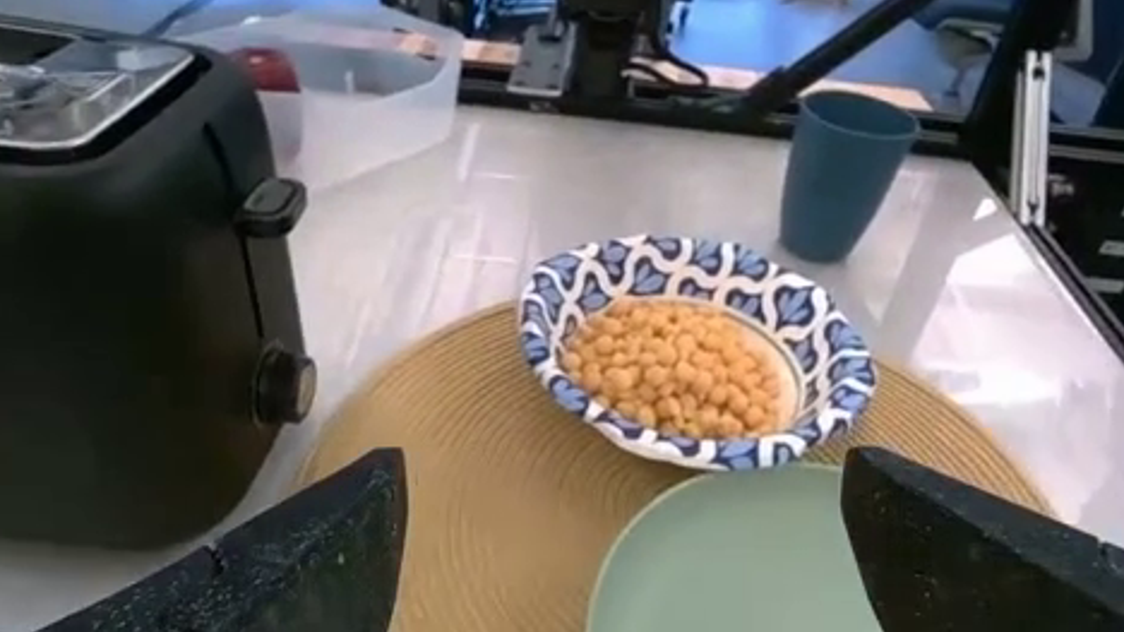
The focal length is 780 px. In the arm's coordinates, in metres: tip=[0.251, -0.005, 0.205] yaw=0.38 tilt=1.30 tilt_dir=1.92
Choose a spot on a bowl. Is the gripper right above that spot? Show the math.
Bowl: at (637, 267)
Where the gripper would land: below the image
Gap right in the image ~ 0.053 m
Gap up in the image ~ 0.344 m
Image right, in the arm's axes = (cos(yaw), sin(yaw)) = (cos(0.38), sin(0.38)) = (0.929, 0.371)
Image up, in the arm's axes = (-sin(yaw), cos(yaw)) = (-0.371, 0.929)
Move = gap right * image right + gap up * image up = 0.053 * (0.929, 0.371) + 0.344 * (-0.371, 0.929) = (-0.078, 0.339) m
Target = tip + move = (0.251, -0.005) + (-0.078, 0.339) = (0.173, 0.334) m
Length of the move = sqrt((-0.078)**2 + 0.339**2) = 0.348 m
Lined up (within 0.02 m)? 0.348 >= 0.02, so no
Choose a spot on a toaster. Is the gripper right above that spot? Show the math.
Toaster: at (61, 224)
Where the gripper would land: below the image
Gap right in the image ~ -0.155 m
Gap up in the image ~ 0.130 m
Image right, in the arm's axes = (cos(yaw), sin(yaw)) = (cos(0.38), sin(0.38)) = (0.929, 0.371)
Image up, in the arm's axes = (-sin(yaw), cos(yaw)) = (-0.371, 0.929)
Move = gap right * image right + gap up * image up = -0.155 * (0.929, 0.371) + 0.130 * (-0.371, 0.929) = (-0.192, 0.063) m
Target = tip + move = (0.251, -0.005) + (-0.192, 0.063) = (0.059, 0.058) m
Length of the move = sqrt((-0.192)**2 + 0.063**2) = 0.202 m
Lined up (within 0.02 m)? 0.202 >= 0.02, so no
